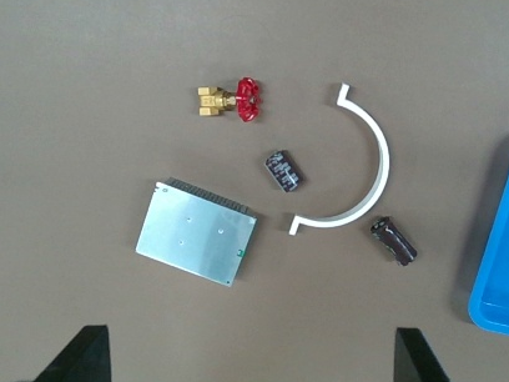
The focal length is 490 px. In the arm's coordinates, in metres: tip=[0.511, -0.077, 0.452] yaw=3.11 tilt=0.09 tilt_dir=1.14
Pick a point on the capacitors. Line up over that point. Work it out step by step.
Capacitors: pixel (283, 171)
Spot straight below the gripper: (286, 162)
Gap right in the picture: about -0.003 m
Gap up in the picture: about -0.011 m
Picture right, in the arm's axes = (cos(yaw), sin(yaw)) = (cos(3.11), sin(3.11)) = (-1.000, 0.032)
Picture up, in the arm's axes = (-sin(yaw), cos(yaw)) = (-0.032, -1.000)
Move = gap right * picture right + gap up * picture up = -0.003 * (-1.000, 0.032) + (-0.011) * (-0.032, -1.000) = (0.003, 0.011) m
Goal = tip + move = (0.511, -0.077) + (0.003, 0.011) = (0.514, -0.066) m
Length of the move = sqrt(0.003^2 + 0.011^2) = 0.011 m
Lined up before moving (within 0.02 m)? 0.011 < 0.02, so yes
